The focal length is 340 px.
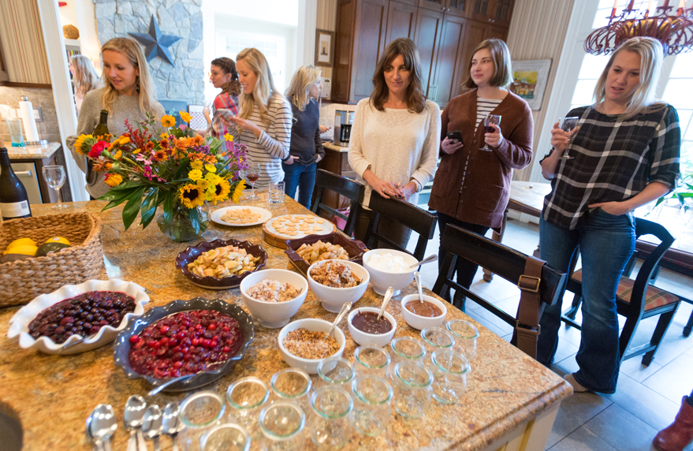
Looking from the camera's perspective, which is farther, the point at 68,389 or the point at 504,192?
the point at 504,192

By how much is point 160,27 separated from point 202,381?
17.8ft

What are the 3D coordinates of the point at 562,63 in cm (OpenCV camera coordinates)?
(266, -200, 426)

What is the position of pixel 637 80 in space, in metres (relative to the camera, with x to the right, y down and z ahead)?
(1.18, -0.59, 1.40)

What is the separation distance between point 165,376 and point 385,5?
4.22 m

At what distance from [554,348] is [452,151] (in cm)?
118

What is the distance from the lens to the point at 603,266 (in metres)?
1.53

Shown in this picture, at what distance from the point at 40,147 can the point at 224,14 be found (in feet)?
13.8

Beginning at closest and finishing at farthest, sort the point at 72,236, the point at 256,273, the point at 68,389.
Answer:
the point at 68,389 < the point at 256,273 < the point at 72,236

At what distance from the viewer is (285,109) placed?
2302 mm

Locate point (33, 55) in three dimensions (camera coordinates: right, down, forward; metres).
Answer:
(-2.52, -1.37, 2.71)

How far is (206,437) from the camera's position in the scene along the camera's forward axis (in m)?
0.54

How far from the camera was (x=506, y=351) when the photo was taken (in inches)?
34.1

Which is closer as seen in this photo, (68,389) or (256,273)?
(68,389)

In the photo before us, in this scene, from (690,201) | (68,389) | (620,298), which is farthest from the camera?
(690,201)

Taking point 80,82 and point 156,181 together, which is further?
point 80,82

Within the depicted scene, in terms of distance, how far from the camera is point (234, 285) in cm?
105

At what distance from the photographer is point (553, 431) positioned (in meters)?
1.59

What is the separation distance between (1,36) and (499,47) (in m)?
3.56

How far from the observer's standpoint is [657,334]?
203cm

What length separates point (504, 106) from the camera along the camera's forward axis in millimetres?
1808

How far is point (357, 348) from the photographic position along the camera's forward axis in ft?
2.65

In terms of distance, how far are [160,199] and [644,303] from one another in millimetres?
2263
